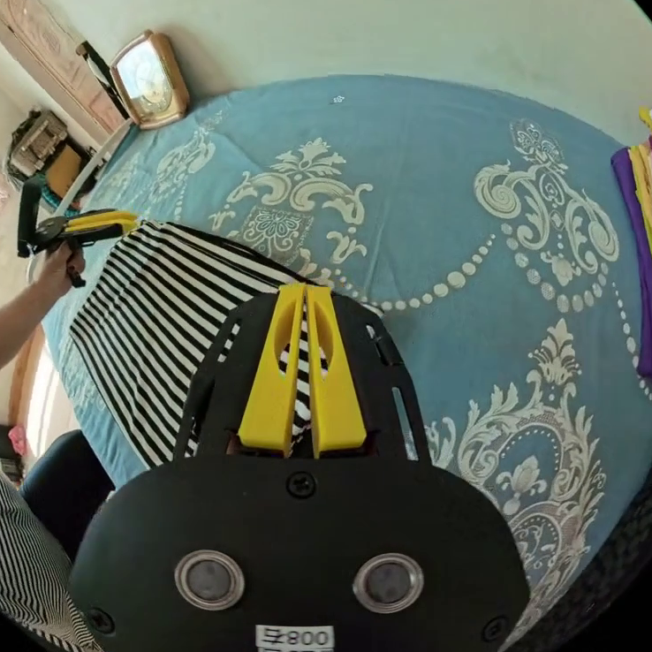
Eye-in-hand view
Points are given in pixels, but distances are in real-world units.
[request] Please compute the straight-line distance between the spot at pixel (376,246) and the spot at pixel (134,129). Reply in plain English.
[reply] roughly 1018 mm
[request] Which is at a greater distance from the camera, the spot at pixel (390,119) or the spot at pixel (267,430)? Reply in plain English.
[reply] The spot at pixel (390,119) is farther.
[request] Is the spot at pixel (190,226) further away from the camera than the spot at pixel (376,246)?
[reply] yes
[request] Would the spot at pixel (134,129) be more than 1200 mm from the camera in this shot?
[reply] no
